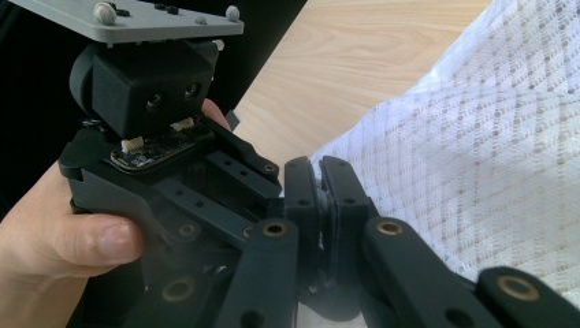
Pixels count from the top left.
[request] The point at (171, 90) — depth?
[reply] about 12.1 centimeters
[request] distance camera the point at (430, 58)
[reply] about 21.2 centimeters
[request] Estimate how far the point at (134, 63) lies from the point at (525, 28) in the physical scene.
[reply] about 18.0 centimeters
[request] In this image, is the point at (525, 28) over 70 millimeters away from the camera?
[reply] yes
